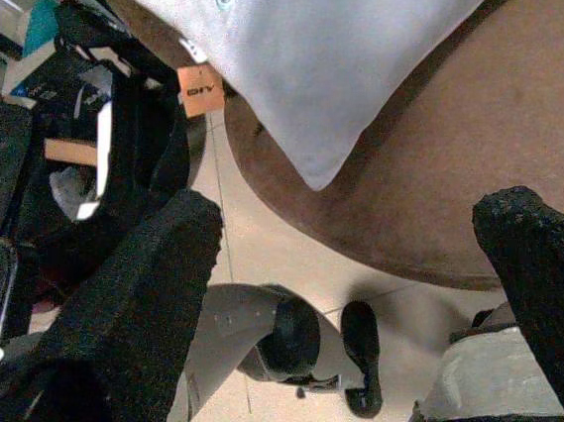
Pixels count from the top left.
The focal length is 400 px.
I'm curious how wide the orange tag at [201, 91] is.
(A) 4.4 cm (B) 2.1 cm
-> (A) 4.4 cm
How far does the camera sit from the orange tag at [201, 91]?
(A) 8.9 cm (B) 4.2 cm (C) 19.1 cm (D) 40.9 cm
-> (D) 40.9 cm
